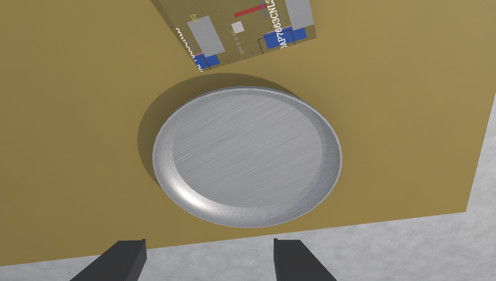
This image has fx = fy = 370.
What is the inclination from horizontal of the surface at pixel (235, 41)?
15°.
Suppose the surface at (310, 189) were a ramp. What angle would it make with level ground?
31°.
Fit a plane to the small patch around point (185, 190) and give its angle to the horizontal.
31°.
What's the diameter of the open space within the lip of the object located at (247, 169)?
0.172 metres.
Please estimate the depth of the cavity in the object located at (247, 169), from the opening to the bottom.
0.015 metres.
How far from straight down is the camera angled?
39°.
